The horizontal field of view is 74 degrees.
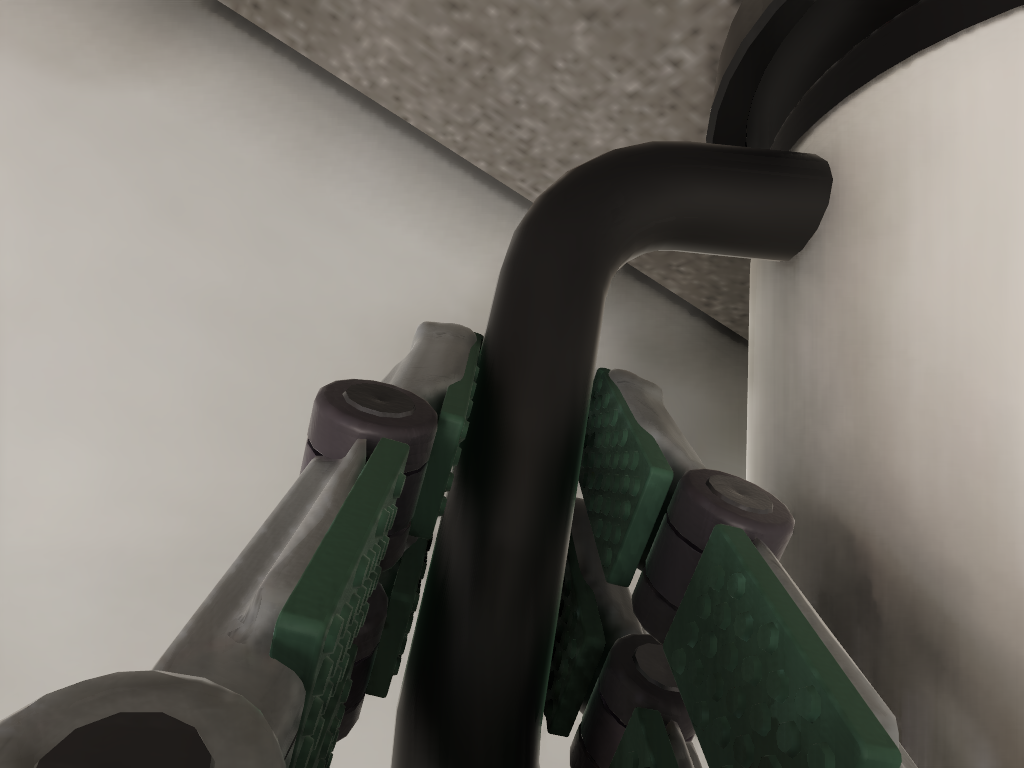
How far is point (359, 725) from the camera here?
22.8 centimetres

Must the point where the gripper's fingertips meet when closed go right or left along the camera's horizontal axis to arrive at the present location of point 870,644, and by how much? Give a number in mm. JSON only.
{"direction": "right", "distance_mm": 58}

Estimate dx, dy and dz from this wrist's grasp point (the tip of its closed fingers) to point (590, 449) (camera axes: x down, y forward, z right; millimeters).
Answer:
(-9, 1, 15)

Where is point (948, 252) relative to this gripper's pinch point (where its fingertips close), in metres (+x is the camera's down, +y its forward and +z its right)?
(-0.044, -0.012, 0.075)

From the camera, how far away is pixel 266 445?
0.741 ft

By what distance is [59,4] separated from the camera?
21.2cm

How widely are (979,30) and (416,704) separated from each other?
0.499 feet

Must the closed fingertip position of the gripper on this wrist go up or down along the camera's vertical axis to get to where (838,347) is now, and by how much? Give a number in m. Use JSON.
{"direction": "up", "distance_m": 0.029}

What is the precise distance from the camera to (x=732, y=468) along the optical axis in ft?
1.168

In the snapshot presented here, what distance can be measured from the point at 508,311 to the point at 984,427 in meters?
0.078

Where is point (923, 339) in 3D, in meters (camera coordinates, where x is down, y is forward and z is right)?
(-0.007, 0.114, 0.069)

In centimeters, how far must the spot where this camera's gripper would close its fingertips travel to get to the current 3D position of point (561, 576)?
1.8

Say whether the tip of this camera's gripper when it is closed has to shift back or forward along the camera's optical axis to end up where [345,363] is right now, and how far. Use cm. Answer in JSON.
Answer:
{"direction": "forward", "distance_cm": 11.8}

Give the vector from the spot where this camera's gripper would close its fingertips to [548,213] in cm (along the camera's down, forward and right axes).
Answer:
(-5.5, 0.4, 0.8)

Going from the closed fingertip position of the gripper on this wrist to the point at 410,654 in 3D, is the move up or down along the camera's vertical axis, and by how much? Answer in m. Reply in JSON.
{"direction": "down", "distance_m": 0.022}

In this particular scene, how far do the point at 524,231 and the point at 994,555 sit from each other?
0.093 m

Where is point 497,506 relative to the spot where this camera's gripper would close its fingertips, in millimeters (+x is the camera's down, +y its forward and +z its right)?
(-2, -16, -2)

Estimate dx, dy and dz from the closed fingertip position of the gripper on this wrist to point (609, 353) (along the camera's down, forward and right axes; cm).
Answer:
(-3.6, 19.2, 4.6)

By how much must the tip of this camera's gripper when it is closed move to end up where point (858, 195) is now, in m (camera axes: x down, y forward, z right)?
(-0.059, 0.007, 0.069)

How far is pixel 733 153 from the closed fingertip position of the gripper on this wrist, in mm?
85
